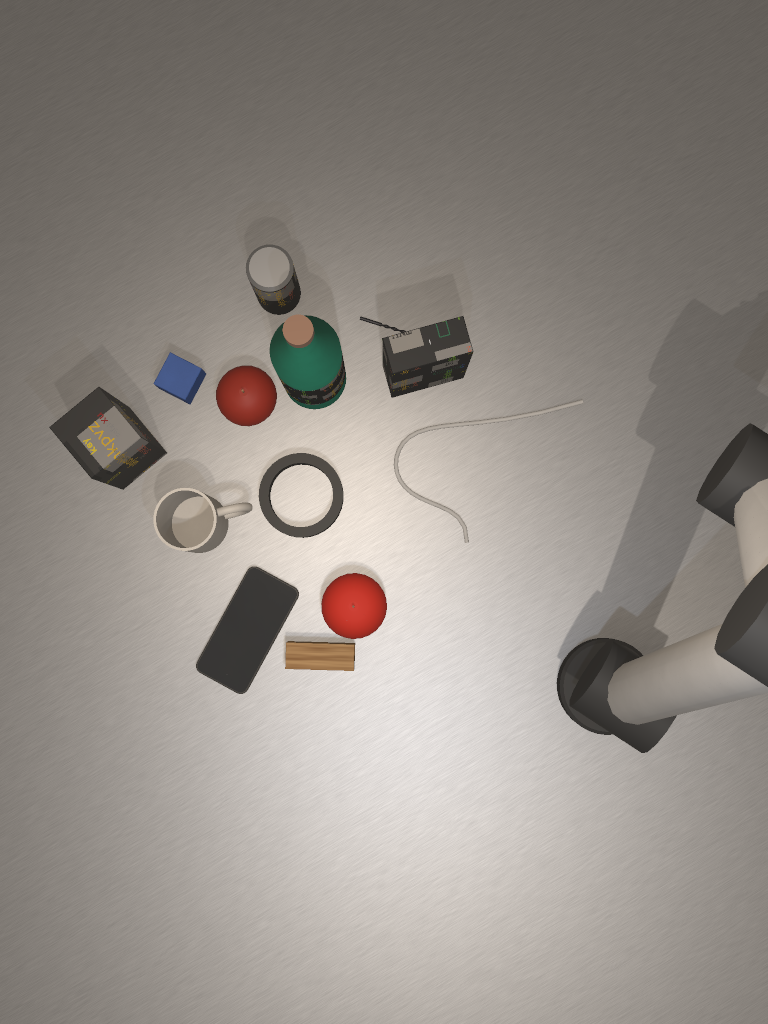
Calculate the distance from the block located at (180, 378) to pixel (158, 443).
0.08 metres

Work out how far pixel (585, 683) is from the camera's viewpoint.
1.39 metres

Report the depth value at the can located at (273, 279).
1.44 metres

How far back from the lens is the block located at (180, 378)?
1.53 metres

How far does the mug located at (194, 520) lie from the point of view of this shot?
1.56 metres

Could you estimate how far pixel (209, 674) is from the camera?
1.54 metres

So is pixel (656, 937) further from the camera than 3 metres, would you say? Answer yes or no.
no

